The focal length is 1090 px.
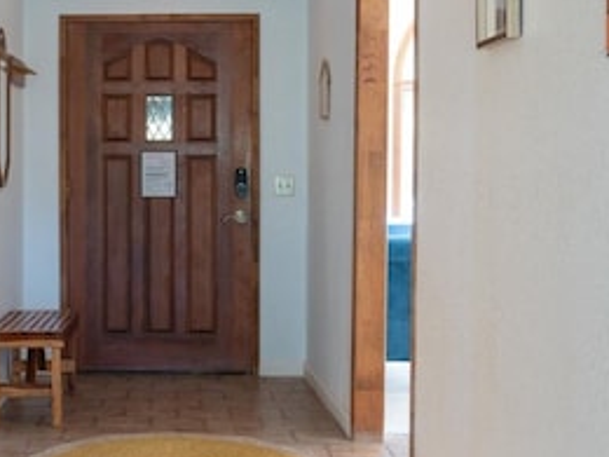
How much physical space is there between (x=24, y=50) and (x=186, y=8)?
0.94 meters

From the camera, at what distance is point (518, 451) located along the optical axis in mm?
2579

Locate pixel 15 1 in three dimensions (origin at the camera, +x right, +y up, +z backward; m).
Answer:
(-1.52, 1.20, -5.58)

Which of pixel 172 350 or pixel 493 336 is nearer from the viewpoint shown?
pixel 493 336

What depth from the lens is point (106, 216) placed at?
6128 mm

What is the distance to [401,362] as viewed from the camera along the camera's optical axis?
650cm

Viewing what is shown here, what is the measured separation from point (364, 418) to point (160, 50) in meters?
2.51

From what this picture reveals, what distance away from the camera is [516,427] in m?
2.60

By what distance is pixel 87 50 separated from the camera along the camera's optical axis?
6.06 meters

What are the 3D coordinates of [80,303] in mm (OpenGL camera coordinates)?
(-1268, -430, -6118)

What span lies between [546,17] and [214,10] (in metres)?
3.88

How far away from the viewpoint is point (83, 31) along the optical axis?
6.02 metres

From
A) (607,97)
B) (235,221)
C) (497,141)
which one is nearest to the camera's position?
(607,97)

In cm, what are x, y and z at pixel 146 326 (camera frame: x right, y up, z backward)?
(-90, -56, -619)

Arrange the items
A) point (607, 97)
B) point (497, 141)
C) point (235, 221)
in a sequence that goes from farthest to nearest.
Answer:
point (235, 221)
point (497, 141)
point (607, 97)

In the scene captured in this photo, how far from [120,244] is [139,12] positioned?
1.32 m

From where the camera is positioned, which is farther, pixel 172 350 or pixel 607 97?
pixel 172 350

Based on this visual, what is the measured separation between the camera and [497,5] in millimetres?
2672

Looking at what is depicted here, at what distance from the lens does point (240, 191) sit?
20.3ft

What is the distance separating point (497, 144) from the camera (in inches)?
107

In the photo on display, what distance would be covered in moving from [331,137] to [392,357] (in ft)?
4.53

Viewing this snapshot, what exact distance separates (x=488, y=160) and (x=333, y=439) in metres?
2.25

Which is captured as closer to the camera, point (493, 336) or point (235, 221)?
point (493, 336)
